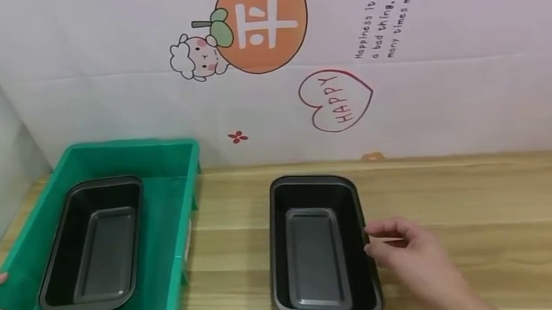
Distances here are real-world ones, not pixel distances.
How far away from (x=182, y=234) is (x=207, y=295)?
114 mm

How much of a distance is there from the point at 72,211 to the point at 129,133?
0.18 meters

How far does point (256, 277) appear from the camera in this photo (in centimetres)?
55.9

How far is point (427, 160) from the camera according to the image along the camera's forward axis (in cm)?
73.5

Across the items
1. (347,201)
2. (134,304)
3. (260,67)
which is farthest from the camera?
(347,201)

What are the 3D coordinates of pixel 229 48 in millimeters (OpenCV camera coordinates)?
(-66, -169, 546)

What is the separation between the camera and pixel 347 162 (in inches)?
29.02

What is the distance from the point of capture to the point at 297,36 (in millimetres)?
548

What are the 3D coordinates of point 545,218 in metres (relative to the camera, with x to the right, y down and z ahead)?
(0.396, 0.106, 0.661)

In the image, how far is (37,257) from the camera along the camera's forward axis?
0.51m

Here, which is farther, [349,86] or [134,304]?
[349,86]

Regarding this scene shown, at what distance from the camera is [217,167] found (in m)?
0.73

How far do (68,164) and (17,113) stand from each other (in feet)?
0.46

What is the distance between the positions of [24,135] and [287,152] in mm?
493

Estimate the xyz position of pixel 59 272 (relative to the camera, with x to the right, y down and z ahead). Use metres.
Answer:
(-0.321, 0.196, 0.522)

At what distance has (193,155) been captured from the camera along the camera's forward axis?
0.62m

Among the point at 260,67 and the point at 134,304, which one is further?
the point at 260,67

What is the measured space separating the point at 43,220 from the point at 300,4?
0.50 metres

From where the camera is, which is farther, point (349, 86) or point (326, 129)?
point (326, 129)

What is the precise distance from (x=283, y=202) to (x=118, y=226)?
280 millimetres

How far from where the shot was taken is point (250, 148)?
0.70m

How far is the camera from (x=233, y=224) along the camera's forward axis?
0.63 m

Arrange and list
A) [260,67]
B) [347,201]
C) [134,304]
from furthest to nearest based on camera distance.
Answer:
[347,201] → [260,67] → [134,304]
